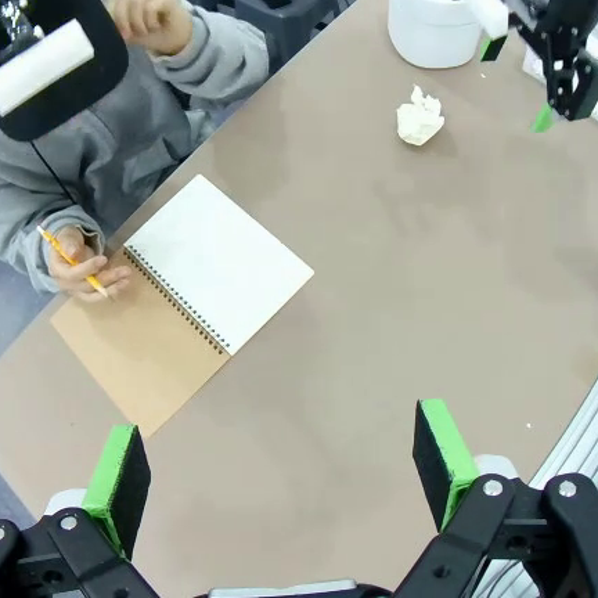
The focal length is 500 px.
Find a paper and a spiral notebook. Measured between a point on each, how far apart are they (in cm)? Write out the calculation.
Paper: at (420, 121), depth ≈ 61.8 cm
Spiral notebook: at (213, 278), depth ≈ 61.0 cm
Offset across the image ≈ 34.4 cm
Depth offset = 61.8 - 61.0 = 0.8 cm
Straight-line distance = √(offset across the image² + depth offset²) = √(34.4² + 0.8²) = 34.4 cm
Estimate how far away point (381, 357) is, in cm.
54.6
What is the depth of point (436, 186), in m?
0.60
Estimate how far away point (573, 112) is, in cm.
32.8
